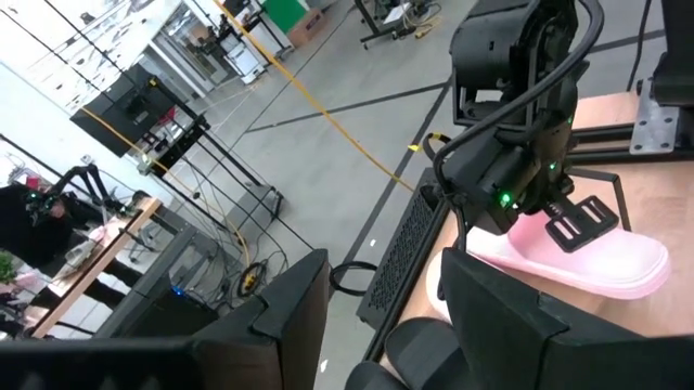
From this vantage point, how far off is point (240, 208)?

About 313.1 cm

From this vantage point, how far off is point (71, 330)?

About 250.9 cm

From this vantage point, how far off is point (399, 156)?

About 246.9 cm

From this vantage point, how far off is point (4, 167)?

About 252.3 cm

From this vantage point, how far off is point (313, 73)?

About 510.1 cm

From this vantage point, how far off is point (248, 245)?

About 289.1 cm

